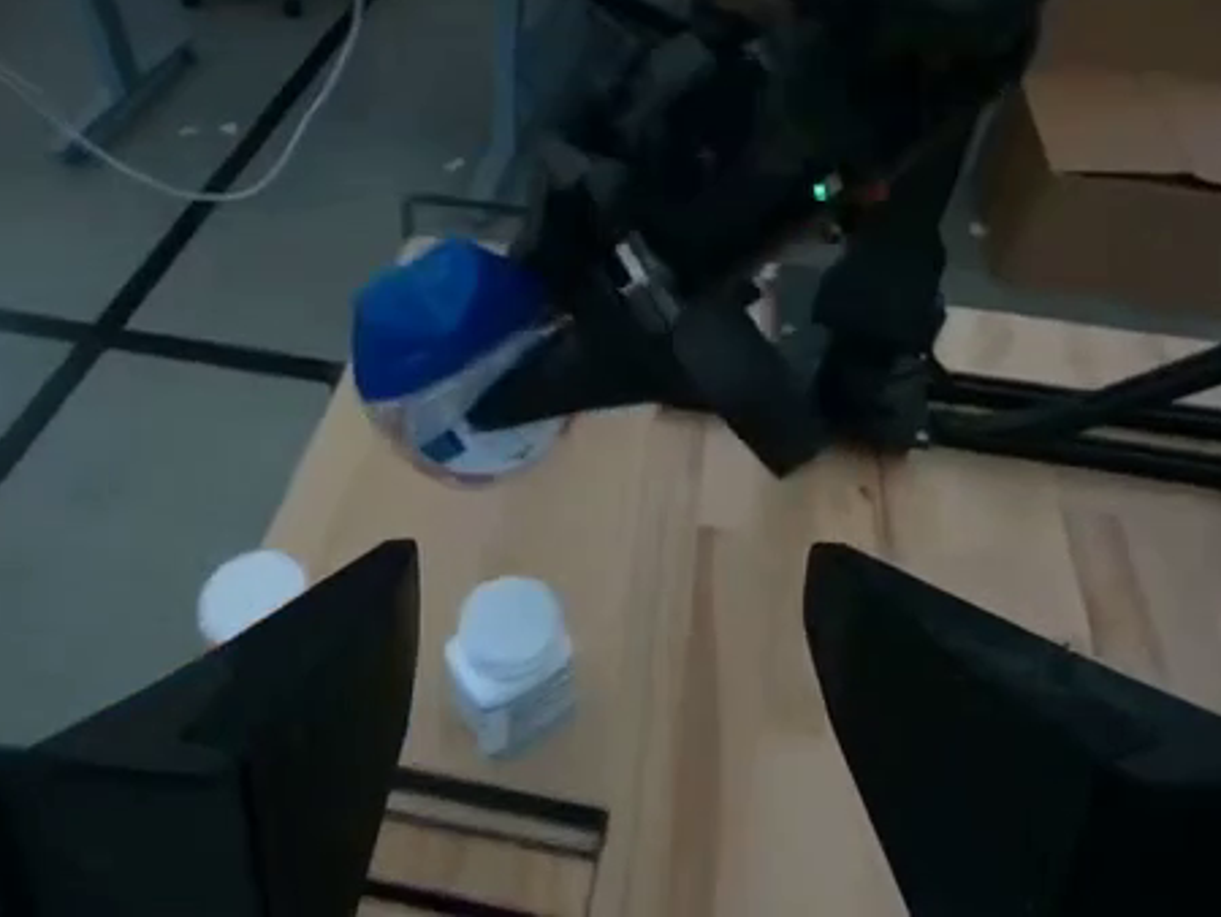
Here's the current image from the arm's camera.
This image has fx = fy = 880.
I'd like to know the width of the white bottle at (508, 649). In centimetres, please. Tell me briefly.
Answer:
From the image, the width of the white bottle at (508, 649) is estimated at 4.9 centimetres.
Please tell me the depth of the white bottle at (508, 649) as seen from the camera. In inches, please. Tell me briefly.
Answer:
The estimated depth of the white bottle at (508, 649) from the camera is 13.3 inches.
